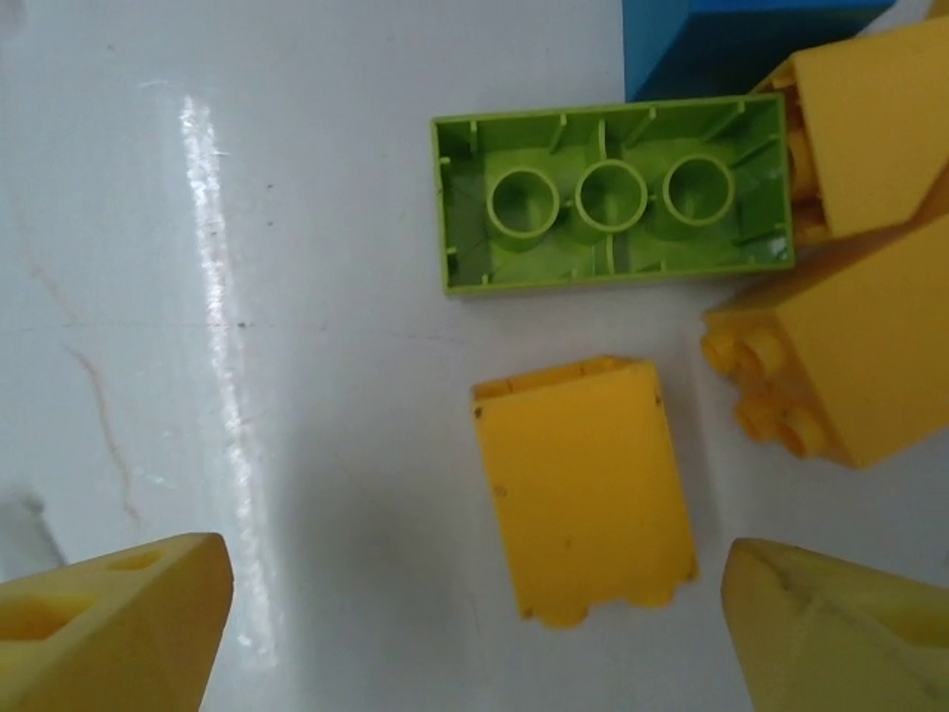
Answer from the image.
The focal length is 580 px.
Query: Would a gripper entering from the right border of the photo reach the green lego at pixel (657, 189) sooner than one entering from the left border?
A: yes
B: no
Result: A: yes
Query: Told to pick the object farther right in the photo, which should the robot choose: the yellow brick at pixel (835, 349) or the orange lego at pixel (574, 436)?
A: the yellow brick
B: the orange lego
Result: A: the yellow brick
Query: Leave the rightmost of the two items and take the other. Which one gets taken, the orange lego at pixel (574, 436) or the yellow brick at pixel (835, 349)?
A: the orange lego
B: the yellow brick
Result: A: the orange lego
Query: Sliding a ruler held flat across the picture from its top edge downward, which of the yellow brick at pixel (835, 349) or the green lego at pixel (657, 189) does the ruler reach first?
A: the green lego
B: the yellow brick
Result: A: the green lego
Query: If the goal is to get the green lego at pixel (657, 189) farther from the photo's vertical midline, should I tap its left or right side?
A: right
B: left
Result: B: left
